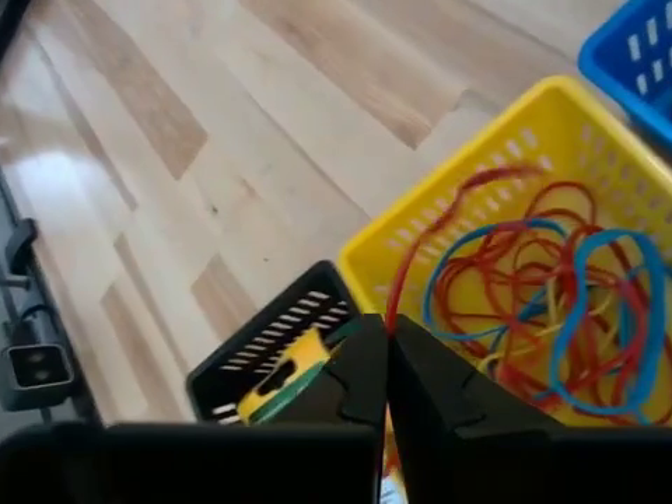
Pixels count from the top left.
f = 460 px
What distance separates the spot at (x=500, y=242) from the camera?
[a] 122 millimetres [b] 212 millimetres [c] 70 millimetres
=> b
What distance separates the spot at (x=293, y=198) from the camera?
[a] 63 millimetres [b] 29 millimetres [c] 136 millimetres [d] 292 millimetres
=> d
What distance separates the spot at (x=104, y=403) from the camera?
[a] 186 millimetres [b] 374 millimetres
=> b
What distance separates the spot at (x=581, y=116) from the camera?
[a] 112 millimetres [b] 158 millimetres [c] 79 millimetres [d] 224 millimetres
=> b
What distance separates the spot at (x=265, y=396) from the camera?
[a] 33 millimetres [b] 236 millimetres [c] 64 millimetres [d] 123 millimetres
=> b
